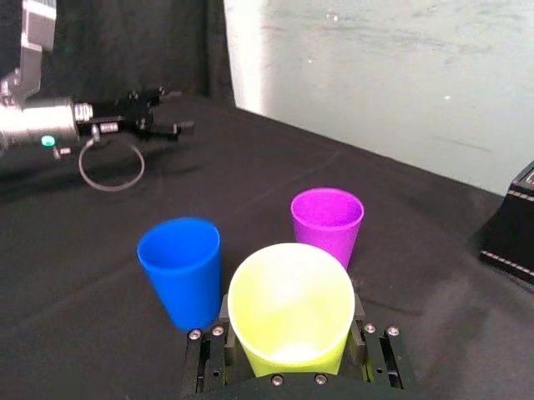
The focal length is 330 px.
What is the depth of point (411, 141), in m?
0.790
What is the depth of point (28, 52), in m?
0.340
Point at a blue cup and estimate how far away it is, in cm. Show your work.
Location: (178, 253)
Opposite edges: (178, 219), (181, 328)
Span in the image = √((181 − 178)² + (328 − 219)²) = 109 px
True span ≈ 9.3 cm
Distance = focal length × true span ÷ span in the image = 330 × 9.3 ÷ 109 = 28.2 cm
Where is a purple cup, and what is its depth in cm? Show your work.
Location: (327, 214)
Opposite edges: (292, 214), (357, 234)
Span in the image = √((357 − 292)² + (234 − 214)²) = 68 px
True span ≈ 6.3 cm
Distance = focal length × true span ÷ span in the image = 330 × 6.3 ÷ 68 = 30.6 cm
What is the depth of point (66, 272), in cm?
34.7
